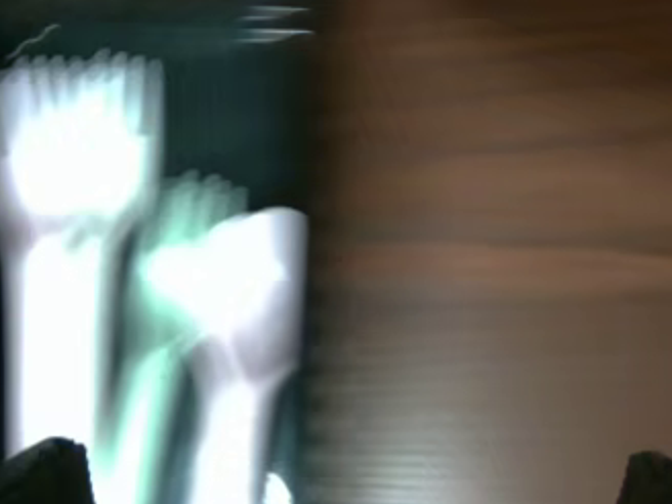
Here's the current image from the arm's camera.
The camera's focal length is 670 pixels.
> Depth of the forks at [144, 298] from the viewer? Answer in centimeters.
21.9 centimeters
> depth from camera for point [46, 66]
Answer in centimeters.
21.4 centimeters
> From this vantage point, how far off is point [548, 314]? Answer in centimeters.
20.5 centimeters
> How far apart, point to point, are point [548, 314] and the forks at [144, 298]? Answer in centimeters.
12.9 centimeters
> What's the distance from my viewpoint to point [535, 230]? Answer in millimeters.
203 millimeters
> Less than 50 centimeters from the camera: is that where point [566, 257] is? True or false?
true
